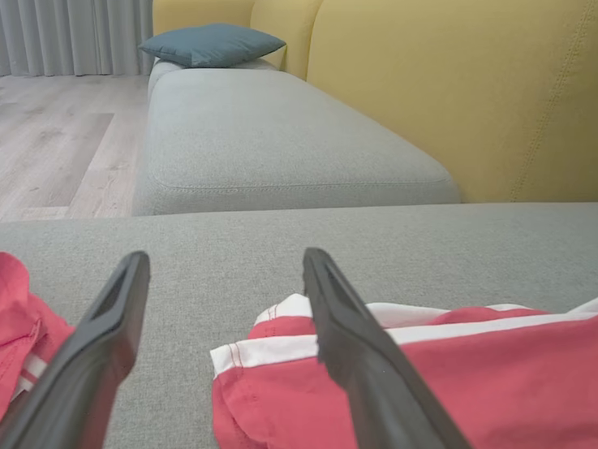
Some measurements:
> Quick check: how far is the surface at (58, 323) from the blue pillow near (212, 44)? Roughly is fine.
62 inches
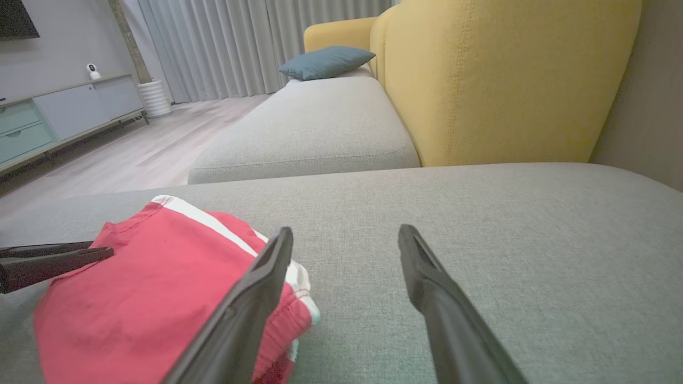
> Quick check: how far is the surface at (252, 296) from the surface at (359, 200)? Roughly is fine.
10 inches
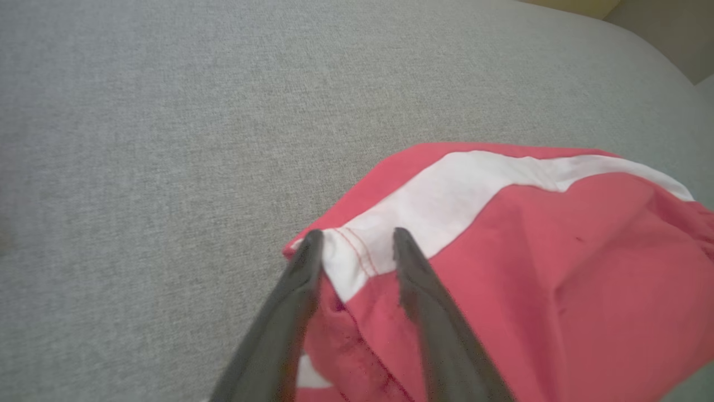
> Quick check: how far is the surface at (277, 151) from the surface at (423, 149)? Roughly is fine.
3 inches
